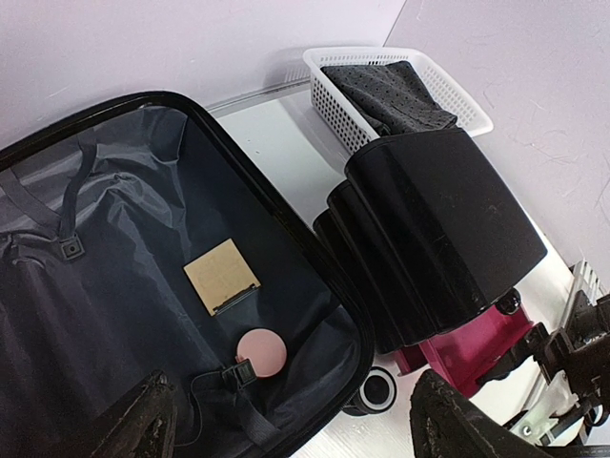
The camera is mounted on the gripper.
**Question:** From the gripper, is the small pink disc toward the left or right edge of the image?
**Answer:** left

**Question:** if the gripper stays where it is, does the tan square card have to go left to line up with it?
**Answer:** No

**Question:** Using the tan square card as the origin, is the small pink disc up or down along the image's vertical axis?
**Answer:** down

